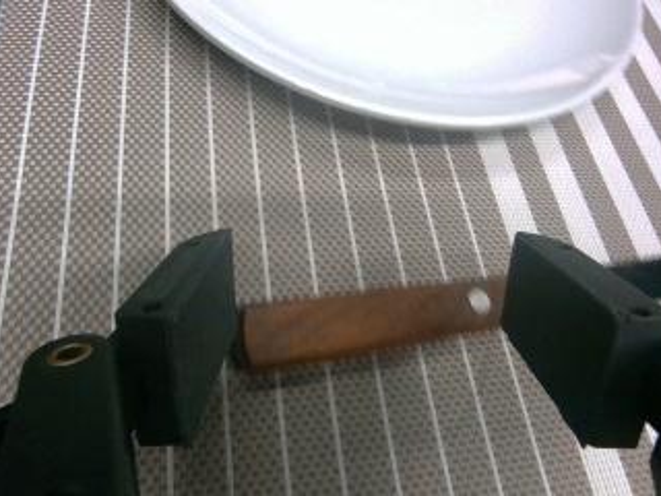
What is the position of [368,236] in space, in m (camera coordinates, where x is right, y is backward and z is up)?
(0.011, -0.132, 0.003)

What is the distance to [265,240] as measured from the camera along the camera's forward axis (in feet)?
0.412

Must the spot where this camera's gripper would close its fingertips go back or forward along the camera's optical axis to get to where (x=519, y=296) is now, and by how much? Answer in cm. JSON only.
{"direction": "back", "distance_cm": 2.1}

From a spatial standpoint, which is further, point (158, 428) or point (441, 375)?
point (441, 375)

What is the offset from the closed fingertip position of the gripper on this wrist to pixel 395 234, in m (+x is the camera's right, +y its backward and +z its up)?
(0.010, -0.020, 0.012)

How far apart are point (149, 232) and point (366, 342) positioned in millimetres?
65

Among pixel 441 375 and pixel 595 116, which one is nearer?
pixel 441 375

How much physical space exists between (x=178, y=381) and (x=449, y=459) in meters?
0.075

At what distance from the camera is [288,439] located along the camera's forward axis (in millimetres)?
106

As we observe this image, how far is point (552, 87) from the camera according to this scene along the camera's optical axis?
0.153 meters

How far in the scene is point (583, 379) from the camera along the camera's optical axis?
0.074m

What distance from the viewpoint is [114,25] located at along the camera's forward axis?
0.148 metres

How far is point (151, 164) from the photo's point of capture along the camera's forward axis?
12.9 cm

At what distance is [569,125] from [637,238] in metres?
0.048

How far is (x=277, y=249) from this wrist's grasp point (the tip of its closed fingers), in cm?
2.8

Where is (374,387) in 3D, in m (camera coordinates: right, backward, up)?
(0.011, -0.114, -0.035)

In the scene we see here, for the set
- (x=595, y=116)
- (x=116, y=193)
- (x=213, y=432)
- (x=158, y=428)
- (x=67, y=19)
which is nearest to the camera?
(x=158, y=428)

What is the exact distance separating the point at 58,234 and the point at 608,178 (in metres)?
0.176

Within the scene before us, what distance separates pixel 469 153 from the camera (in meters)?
0.152

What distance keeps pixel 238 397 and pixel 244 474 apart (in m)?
0.017

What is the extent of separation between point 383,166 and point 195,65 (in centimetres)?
7.1

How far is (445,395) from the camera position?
11.6cm

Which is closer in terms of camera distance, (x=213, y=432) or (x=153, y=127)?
(x=213, y=432)

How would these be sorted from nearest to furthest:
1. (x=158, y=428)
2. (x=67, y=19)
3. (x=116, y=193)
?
1. (x=158, y=428)
2. (x=116, y=193)
3. (x=67, y=19)

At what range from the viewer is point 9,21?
14.2 centimetres

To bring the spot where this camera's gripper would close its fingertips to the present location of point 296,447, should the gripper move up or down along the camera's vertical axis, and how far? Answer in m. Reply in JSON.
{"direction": "down", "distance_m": 0.039}

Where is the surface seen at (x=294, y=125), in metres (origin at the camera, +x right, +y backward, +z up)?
(-0.012, -0.144, 0.040)
